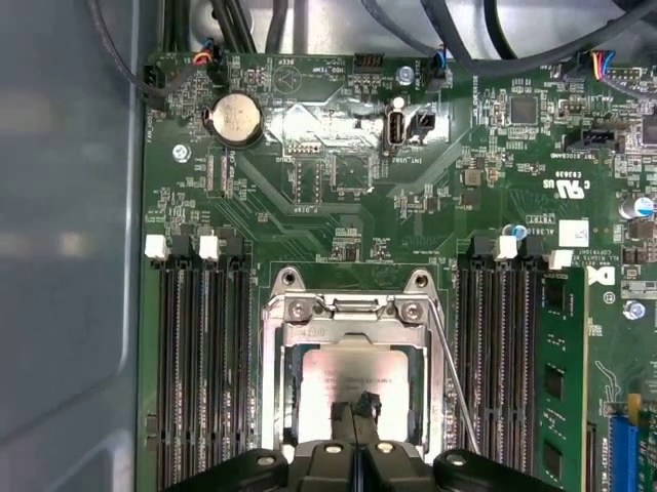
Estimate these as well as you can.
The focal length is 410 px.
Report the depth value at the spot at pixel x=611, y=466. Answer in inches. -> 6.8
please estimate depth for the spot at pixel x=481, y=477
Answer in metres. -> 0.098
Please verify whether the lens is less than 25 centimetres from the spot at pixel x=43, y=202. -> Yes
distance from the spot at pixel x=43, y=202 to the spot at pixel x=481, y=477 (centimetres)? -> 13.9
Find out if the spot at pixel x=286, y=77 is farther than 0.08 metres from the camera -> Yes
